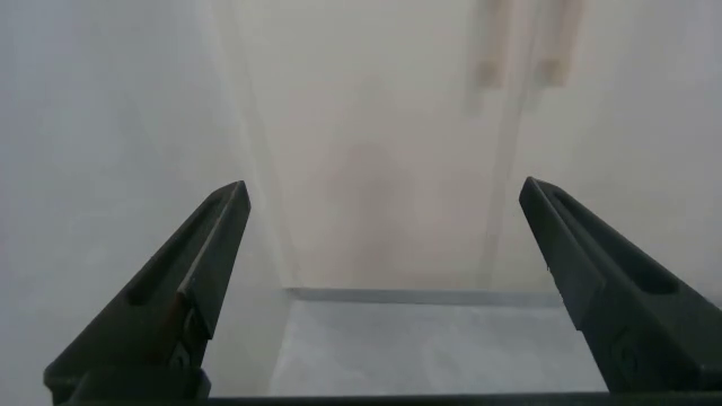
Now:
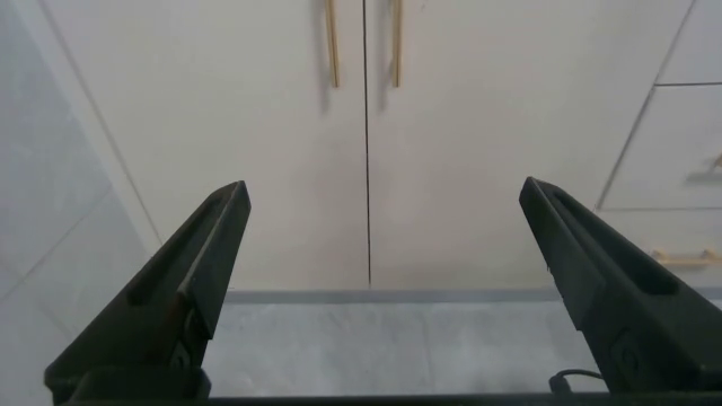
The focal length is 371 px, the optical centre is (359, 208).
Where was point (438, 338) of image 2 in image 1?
[542, 343]
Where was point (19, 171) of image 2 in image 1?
[193, 175]
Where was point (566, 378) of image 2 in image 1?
hidden
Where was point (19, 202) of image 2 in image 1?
[193, 203]
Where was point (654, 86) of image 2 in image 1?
out of view
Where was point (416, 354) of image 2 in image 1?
[523, 359]
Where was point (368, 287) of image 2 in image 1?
[473, 290]
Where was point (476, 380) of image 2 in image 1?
[591, 386]
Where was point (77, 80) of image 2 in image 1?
[235, 91]
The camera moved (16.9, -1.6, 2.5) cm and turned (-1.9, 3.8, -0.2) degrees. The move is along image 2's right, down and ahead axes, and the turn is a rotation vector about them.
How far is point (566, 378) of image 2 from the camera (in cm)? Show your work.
In image 1: hidden, so can't triangulate
Depth by eye: about 71.6 cm
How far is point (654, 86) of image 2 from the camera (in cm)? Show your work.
In image 1: out of view, so can't triangulate
Depth by eye: about 49.5 cm
